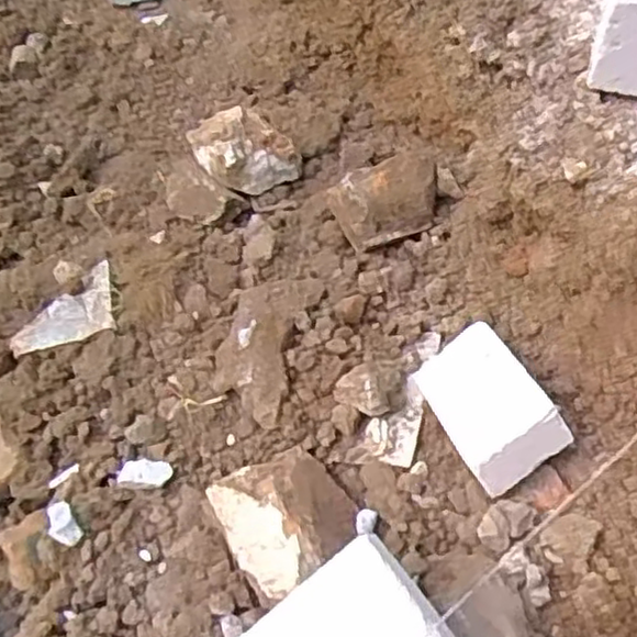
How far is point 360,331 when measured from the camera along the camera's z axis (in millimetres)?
652

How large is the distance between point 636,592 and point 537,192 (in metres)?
0.30

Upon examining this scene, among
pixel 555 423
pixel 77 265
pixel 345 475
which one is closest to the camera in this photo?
pixel 555 423

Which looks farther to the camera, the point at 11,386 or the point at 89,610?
the point at 11,386

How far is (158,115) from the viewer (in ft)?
3.04

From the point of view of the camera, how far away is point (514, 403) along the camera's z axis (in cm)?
54.1

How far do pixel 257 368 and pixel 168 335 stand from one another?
88 millimetres

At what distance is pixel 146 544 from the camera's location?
0.59 meters

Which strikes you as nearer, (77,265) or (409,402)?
(409,402)

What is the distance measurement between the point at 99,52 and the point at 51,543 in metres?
0.66

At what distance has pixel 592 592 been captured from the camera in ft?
1.66

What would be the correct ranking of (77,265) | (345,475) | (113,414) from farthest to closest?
(77,265)
(113,414)
(345,475)

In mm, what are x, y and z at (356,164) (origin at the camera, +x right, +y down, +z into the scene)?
(38, -154, 763)

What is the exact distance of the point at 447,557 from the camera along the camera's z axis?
53.1 centimetres

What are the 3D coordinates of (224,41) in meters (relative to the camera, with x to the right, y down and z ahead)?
(-0.122, -0.361, 0.998)

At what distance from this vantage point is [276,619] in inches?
17.01

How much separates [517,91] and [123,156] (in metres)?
0.44

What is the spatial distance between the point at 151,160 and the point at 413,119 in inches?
11.44

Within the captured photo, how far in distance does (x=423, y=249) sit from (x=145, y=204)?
0.28m

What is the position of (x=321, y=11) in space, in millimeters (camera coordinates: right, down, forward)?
(3, -371, 914)

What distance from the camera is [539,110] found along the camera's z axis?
24.85 inches

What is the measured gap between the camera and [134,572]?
58.2cm
